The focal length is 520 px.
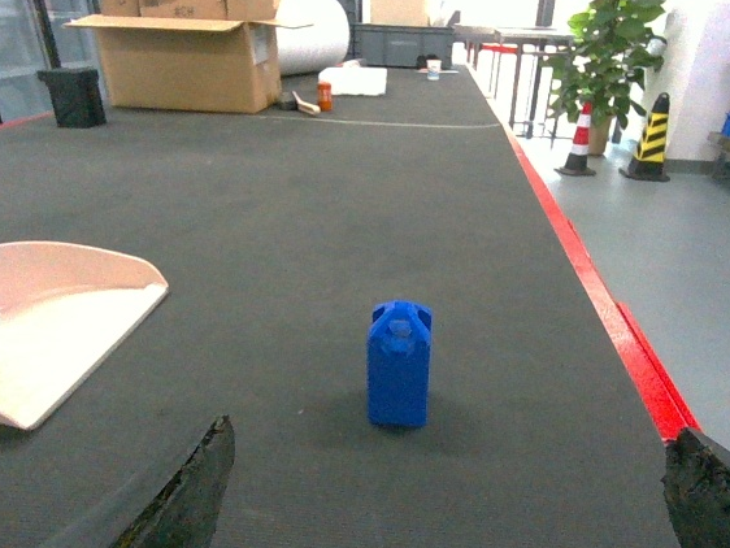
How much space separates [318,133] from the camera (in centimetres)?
135.5

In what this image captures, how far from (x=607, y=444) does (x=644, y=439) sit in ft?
0.10

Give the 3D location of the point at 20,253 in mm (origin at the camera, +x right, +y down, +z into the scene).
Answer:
(-355, -20, 551)

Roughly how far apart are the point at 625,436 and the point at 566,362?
0.10 meters

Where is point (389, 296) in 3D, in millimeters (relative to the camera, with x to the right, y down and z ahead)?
(28, 26, 587)

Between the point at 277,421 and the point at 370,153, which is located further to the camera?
the point at 370,153

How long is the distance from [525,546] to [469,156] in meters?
0.97

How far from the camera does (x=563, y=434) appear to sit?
1.265 ft

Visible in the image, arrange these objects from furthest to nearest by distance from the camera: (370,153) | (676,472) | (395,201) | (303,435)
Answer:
(370,153), (395,201), (303,435), (676,472)

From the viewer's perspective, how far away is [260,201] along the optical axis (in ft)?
2.91

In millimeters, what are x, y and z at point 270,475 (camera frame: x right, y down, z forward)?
(-65, 140, 355)

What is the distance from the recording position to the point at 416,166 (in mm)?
1086

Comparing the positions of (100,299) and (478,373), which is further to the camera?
(100,299)

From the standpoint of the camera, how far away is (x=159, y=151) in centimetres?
116.9

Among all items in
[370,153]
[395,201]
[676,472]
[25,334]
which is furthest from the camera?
[370,153]

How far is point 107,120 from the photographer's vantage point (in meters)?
1.47

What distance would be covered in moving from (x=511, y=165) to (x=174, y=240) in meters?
0.71

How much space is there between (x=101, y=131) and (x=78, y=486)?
3.896 feet

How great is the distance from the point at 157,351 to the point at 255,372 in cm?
10.3

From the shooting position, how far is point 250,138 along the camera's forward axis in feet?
4.24

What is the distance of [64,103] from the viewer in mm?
1348

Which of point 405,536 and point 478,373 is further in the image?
point 478,373

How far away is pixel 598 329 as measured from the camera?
523mm
